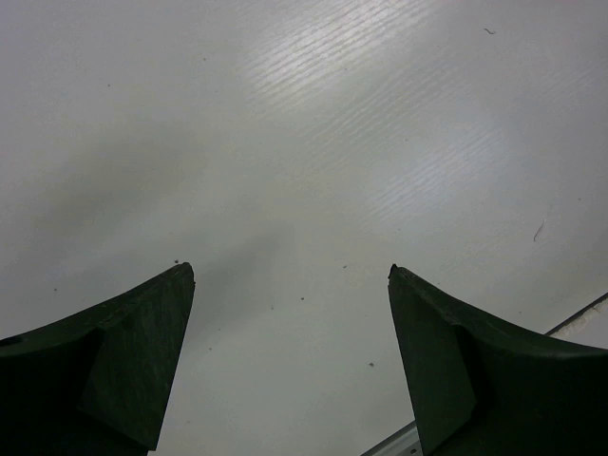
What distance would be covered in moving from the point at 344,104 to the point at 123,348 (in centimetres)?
21.9

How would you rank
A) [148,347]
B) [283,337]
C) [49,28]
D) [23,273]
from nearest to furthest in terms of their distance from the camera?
1. [148,347]
2. [49,28]
3. [23,273]
4. [283,337]

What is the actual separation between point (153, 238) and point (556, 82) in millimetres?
331

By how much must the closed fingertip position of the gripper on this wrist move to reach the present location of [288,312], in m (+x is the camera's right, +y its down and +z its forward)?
(-0.009, 0.049, 0.151)

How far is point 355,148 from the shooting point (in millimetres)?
274

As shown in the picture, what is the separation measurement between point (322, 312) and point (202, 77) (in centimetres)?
19.7

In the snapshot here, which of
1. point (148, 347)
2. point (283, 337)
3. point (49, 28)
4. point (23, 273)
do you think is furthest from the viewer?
point (283, 337)

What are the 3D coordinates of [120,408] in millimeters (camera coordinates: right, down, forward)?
(-46, 45, 91)

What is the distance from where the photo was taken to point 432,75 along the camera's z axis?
0.886 feet

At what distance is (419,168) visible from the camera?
28.9cm

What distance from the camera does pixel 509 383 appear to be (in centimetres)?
6.2

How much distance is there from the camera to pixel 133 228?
25.7cm

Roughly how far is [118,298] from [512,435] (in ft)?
0.331

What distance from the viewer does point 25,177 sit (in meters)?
0.235

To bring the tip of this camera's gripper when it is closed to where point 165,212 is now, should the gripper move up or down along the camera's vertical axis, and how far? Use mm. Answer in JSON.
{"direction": "up", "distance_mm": 30}

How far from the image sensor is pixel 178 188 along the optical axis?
0.255 meters

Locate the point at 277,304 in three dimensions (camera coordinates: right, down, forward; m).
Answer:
(-0.024, 0.060, 0.296)

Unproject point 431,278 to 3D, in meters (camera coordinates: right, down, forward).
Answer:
(0.107, 0.043, 0.320)

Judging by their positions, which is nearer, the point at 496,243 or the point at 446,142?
the point at 446,142

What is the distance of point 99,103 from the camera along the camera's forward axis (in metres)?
0.231

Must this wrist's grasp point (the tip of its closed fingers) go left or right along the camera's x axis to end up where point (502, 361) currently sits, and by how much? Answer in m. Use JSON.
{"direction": "right", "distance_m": 0.040}

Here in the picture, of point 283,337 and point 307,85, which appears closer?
point 307,85

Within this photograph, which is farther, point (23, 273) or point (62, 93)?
point (23, 273)

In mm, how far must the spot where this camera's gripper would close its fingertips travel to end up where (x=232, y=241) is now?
134

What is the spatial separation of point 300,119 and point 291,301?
0.140m

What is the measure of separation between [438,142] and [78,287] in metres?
0.285

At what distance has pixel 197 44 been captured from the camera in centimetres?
23.3
